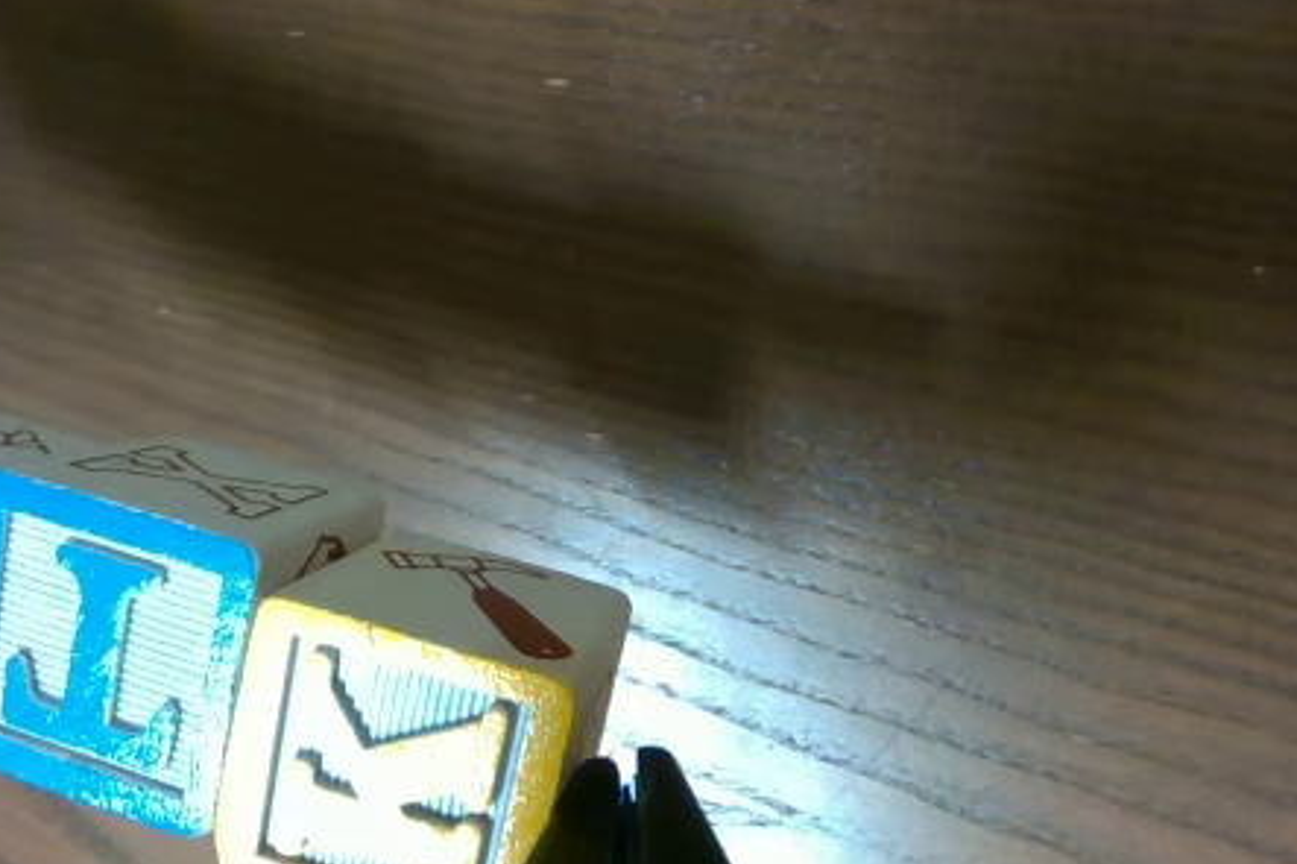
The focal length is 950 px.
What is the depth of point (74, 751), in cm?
9.0
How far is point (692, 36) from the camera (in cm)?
14.4
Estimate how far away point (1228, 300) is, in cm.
12.9
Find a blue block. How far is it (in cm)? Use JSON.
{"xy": [103, 596], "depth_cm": 8.8}
